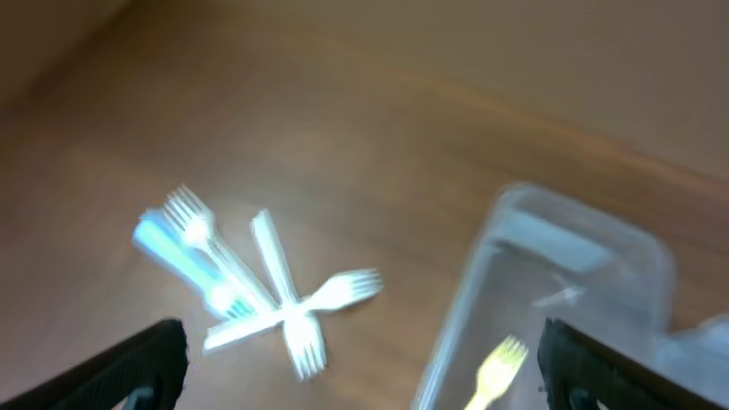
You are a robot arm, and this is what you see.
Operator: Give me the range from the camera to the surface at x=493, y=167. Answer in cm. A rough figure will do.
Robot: 42 cm
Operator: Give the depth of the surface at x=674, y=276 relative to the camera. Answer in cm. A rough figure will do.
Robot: 37 cm
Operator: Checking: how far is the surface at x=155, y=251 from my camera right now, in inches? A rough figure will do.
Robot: 14 in
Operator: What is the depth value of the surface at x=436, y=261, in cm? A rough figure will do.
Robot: 37 cm
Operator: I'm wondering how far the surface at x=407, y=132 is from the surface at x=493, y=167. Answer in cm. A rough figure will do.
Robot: 11 cm
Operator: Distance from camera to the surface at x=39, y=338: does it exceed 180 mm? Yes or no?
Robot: Yes
